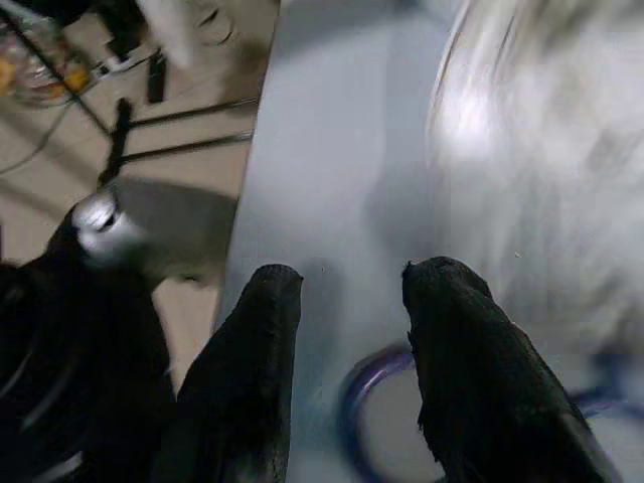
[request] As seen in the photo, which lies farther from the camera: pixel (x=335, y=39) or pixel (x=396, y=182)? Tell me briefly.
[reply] The farther one is pixel (x=335, y=39).
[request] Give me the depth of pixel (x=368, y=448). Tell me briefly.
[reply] About 13 centimeters.
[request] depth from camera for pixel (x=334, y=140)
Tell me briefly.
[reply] That's 21 centimeters.
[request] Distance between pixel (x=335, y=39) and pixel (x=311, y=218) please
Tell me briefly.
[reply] About 13 centimeters, straight-line.
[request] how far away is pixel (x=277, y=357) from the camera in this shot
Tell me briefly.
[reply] 6 centimeters.
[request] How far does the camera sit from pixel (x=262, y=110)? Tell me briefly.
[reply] 23 centimeters or so.
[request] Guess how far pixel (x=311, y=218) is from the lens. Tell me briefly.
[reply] 19 centimeters or so.
